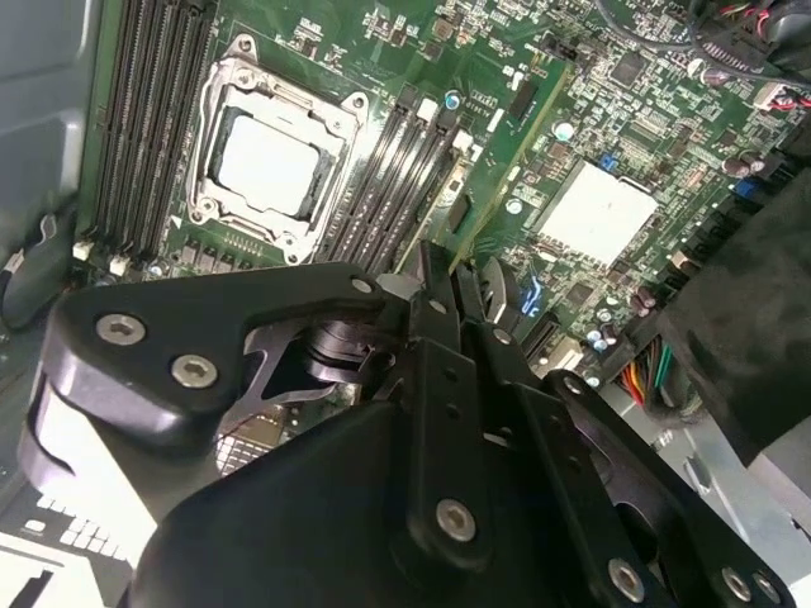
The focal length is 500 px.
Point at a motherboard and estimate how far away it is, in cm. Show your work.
Position in the image: (269, 133)
Edge pixels: (94, 91), (716, 218)
Size in the image = √((716 - 94)² + (218 - 91)²) = 635 px
Actual size ≈ 31.6 cm
Depth = focal length · actual size / size in the image = 500 · 31.6 / 635 = 24.9 cm
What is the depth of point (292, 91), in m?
0.23
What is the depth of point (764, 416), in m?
0.19
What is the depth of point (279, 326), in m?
0.10
